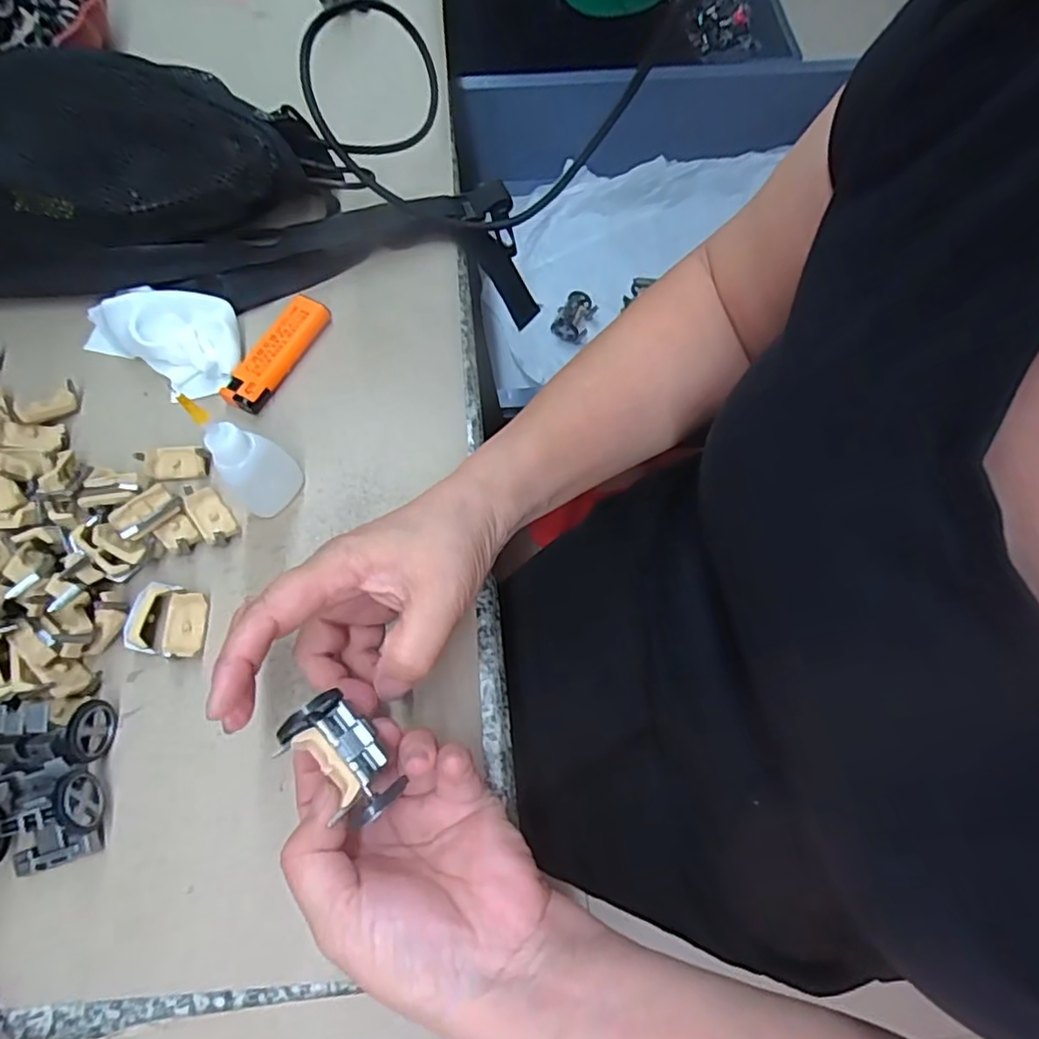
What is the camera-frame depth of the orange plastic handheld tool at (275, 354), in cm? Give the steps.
Edges: (317, 301), (234, 405)
Actual span parallel to the image plane ≈ 8.0 cm
Span in pixels = √((317 - 234)² + (405 - 301)²) = 133 px
Focal length ≈ 620 px
Depth = focal length × actual span / span in pixels = 620 × 8.0 / 133 = 37.3 cm
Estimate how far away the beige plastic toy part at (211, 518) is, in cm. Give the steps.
Edges: (194, 489), (227, 541)
Actual span parallel to the image plane ≈ 3.3 cm
Span in pixels = √((227 - 194)² + (541 - 489)²) = 62 px
Depth = focal length × actual span / span in pixels = 620 × 3.3 / 62 = 33.0 cm
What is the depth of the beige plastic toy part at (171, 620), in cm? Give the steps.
Edges: (125, 622), (208, 622)
Actual span parallel to the image plane ≈ 4.2 cm
Span in pixels = 208 - 125 = 83 px
Depth = focal length × actual span / span in pixels = 620 × 4.2 / 83 = 31.4 cm
